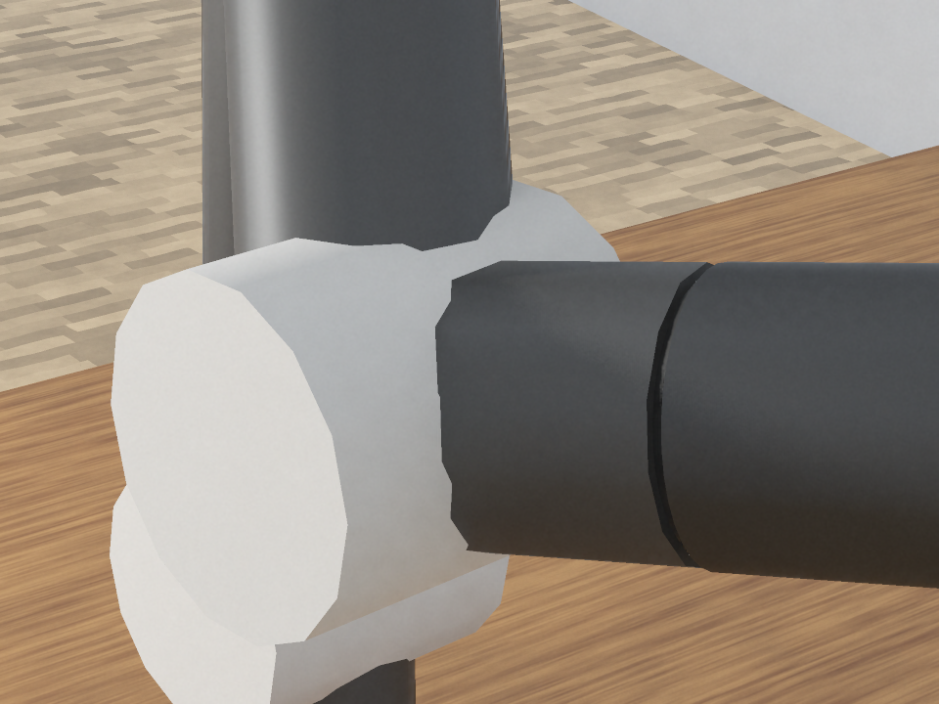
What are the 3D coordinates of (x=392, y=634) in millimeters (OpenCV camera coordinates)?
(-20, 75, 657)

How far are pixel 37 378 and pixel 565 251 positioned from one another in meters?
2.484

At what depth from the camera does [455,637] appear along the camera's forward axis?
68.8cm

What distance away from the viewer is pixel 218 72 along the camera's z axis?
1.971ft

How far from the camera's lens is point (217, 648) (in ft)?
2.125

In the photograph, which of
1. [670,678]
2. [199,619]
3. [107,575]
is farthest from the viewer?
[107,575]

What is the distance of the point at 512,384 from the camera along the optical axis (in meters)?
0.447

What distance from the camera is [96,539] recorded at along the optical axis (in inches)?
39.27

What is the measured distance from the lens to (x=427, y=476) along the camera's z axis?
1.485 ft

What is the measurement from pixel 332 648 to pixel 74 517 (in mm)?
395

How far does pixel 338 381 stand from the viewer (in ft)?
1.453

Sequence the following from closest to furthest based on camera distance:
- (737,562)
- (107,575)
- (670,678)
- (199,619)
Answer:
(737,562) → (199,619) → (670,678) → (107,575)

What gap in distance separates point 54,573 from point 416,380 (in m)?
0.547

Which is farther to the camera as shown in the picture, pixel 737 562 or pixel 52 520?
pixel 52 520

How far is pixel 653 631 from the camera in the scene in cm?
92.6

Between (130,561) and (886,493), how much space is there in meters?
0.305

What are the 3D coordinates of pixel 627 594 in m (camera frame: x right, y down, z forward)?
(0.061, 0.094, 0.952)

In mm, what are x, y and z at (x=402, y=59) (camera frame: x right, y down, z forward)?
(-13, -57, 481)

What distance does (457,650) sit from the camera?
912mm

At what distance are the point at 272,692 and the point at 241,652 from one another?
14 mm

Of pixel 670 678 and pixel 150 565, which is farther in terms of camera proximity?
pixel 670 678

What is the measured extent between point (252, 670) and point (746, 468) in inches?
9.60

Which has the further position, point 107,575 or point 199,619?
point 107,575
